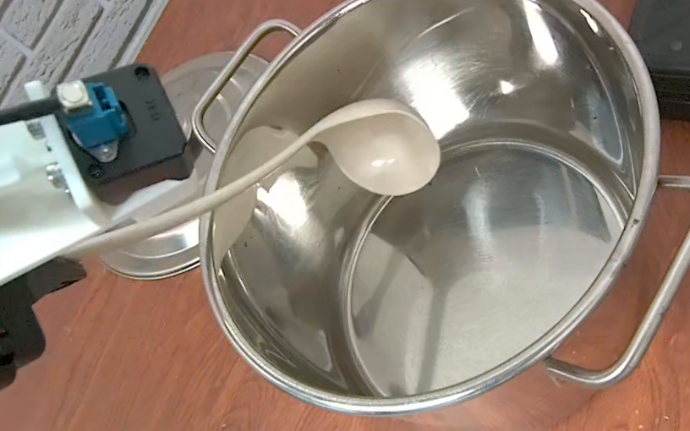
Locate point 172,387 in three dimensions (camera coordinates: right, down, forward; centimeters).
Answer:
(-14.6, 14.3, 53.2)

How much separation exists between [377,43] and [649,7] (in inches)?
8.21

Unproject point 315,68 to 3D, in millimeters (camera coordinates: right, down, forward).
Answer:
(-16, -94, 416)

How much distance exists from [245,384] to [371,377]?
0.118 metres

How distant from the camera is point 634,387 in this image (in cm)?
35.1

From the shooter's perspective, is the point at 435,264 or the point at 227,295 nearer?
the point at 227,295

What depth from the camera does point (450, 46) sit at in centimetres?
41.0

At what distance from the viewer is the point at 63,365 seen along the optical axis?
59.8cm

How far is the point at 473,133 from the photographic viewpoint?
18.06 inches

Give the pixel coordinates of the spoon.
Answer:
[388,155]

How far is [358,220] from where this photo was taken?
50.0cm

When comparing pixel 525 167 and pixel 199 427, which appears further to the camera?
pixel 199 427

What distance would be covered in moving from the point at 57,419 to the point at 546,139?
496 mm

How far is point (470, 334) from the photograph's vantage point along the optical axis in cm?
41.8

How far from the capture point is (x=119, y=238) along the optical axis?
22.0cm

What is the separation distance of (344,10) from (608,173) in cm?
20.7

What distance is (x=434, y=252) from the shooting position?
463 millimetres

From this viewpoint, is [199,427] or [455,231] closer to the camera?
[455,231]
